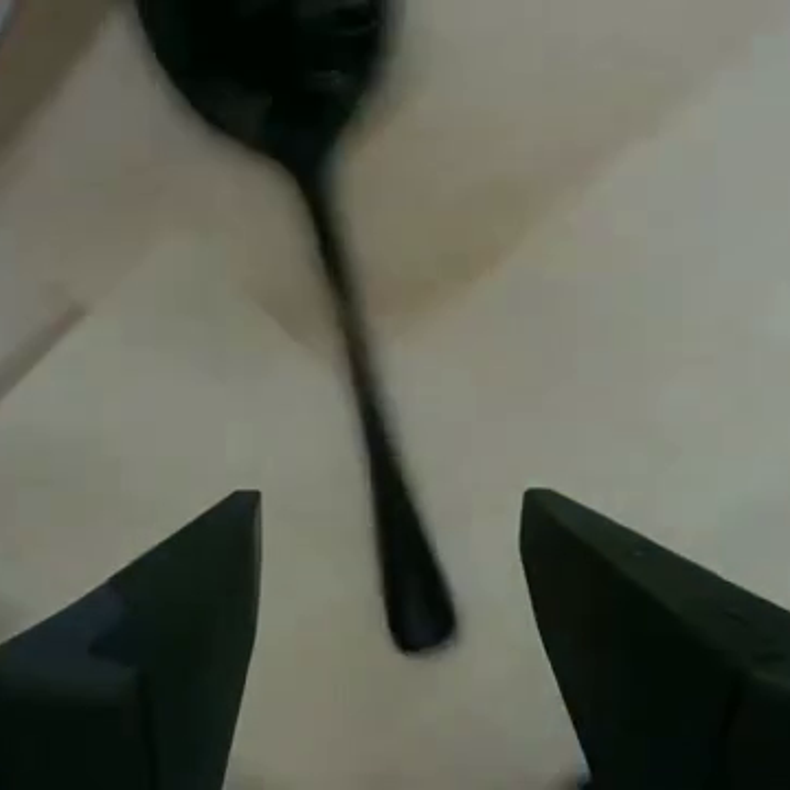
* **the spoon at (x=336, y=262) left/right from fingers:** 1.0 cm left
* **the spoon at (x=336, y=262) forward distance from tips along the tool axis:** 3.7 cm
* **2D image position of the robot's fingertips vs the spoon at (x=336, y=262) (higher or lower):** lower
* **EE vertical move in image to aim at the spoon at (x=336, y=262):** up
